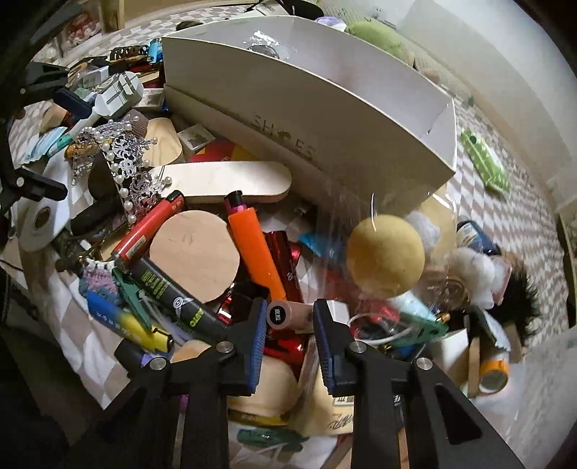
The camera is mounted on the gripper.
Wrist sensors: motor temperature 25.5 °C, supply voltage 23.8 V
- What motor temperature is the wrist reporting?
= 25.5 °C
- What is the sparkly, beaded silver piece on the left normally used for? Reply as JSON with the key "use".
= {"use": "worn as a decorative accessory"}
- Quick one: depth of the small tan tube at (291,316), in cm? Round it. Leave out the unit.
= 12
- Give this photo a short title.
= Gripper over a cluttered pile
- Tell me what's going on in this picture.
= Black gripper fingers are at a small tan cylinder above a jumbled pile of markers, wooden pieces, jewelry and other odds and ends, with a white cardboard box behind it on a checkered cloth.
